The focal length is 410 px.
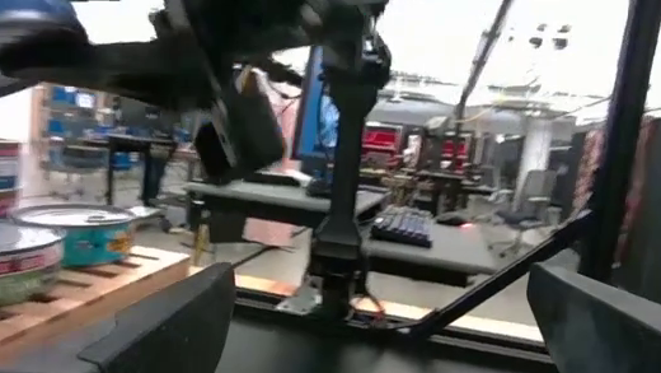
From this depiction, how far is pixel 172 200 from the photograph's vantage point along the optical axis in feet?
15.460

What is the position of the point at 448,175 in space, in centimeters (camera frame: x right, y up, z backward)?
(110.6, 10.5, -383.8)

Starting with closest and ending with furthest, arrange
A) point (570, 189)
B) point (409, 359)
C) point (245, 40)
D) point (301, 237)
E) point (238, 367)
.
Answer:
point (245, 40), point (238, 367), point (409, 359), point (301, 237), point (570, 189)

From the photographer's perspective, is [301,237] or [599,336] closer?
[599,336]

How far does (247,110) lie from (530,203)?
5.291 metres

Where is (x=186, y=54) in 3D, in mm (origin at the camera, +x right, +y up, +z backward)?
(-66, 61, -195)

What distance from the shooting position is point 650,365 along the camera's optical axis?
0.066m

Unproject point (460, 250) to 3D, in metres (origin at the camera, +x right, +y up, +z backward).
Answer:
(0.327, -0.160, -1.014)

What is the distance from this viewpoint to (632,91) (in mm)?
507

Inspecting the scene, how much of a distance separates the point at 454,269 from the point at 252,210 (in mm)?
504

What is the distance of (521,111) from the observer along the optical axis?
4776mm

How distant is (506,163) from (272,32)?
5.161m

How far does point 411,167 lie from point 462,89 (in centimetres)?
118.2

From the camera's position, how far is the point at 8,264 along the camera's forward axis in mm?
237

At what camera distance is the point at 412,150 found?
4.303m

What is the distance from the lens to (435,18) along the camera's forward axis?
164.93 inches

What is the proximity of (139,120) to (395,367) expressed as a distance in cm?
435.1

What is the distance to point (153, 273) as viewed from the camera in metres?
0.325

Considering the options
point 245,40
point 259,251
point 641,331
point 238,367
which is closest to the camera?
point 641,331

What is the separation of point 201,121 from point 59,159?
19.129ft

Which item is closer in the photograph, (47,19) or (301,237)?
(47,19)

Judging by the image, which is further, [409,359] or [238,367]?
[409,359]

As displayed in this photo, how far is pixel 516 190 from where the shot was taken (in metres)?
4.902
